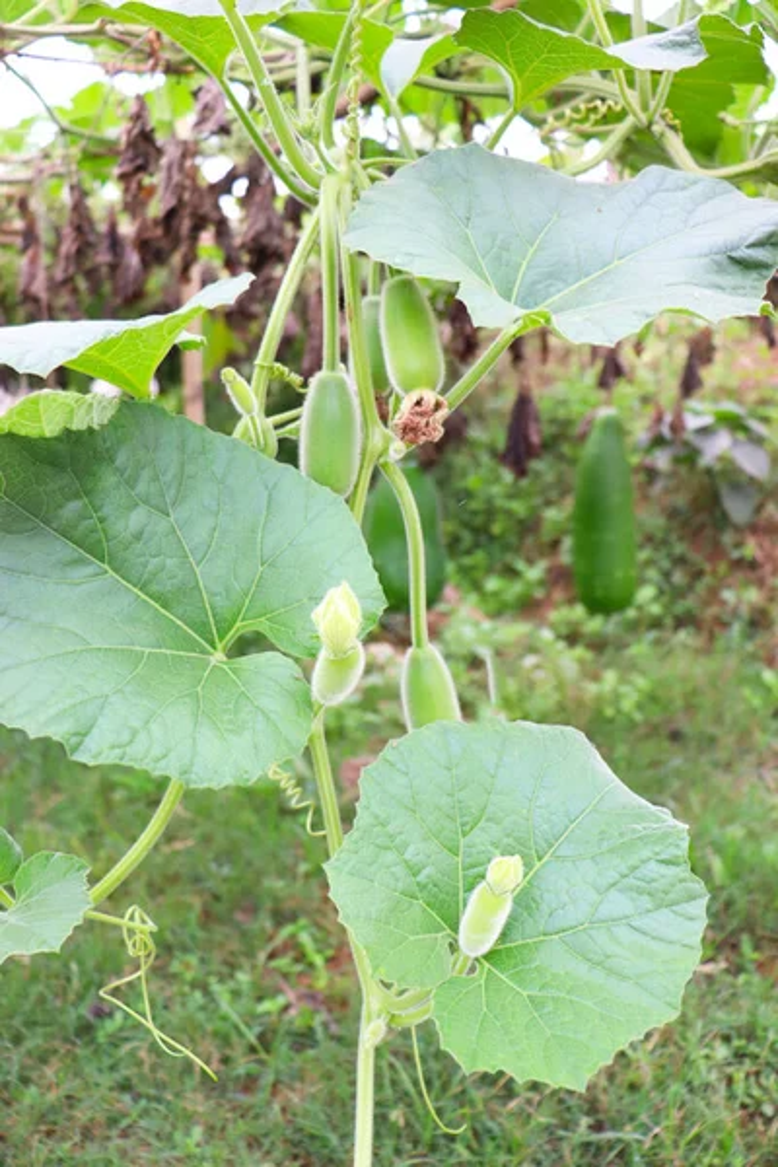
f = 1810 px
Figure out the length of the elongated green gourd @ (605, 520). Use cm.
Answer:
26.0 cm
Could you tell me the width of the elongated green gourd @ (605, 520) in cm?
Answer:
7.5 cm
How wide is the green leaf with veins @ (565, 903) from the gripper's point of view in cm?
Answer:
20.4 cm
